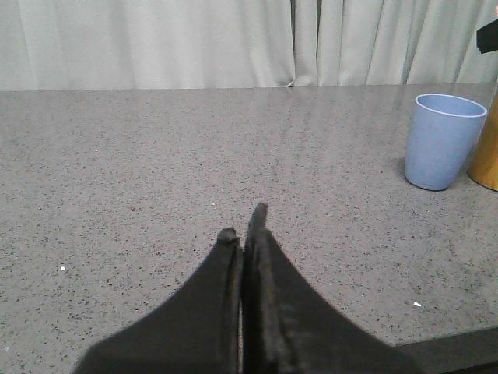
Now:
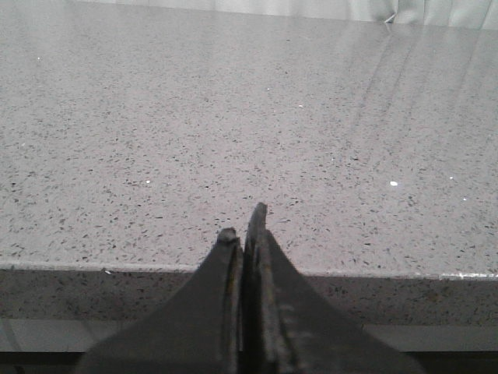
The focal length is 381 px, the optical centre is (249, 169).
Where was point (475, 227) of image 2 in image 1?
hidden
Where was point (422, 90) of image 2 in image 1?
[310, 170]
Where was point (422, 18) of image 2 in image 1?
[316, 81]
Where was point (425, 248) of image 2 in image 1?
hidden
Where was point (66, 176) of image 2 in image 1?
[18, 319]
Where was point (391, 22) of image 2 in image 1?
[292, 86]
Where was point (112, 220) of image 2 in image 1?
[62, 359]
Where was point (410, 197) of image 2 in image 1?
hidden
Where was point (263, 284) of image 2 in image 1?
on the gripper
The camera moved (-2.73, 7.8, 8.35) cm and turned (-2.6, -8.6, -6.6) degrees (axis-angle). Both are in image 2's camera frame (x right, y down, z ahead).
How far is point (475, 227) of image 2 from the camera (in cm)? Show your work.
Same point in image 1: hidden, so can't triangulate
Depth ~ 22.3 cm
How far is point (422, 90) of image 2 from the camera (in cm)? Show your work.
Same point in image 1: (310, 170)
Lens distortion: small
Corrected for the turn = (310, 170) rotated by (2.6, 8.6, 6.6) degrees = (371, 163)
Shift in y = 163 - 90 = 73 px
Pixels from centre = 163 - 169 = -6 px
Depth = (focal length * move down - pixels from centre * move ahead) / shift = (381 * 7.8 - (-6) * 8.35) / 73 = (2971.8 - (-50.1)) / 73 = 3021.9 / 73 = 41.4 cm
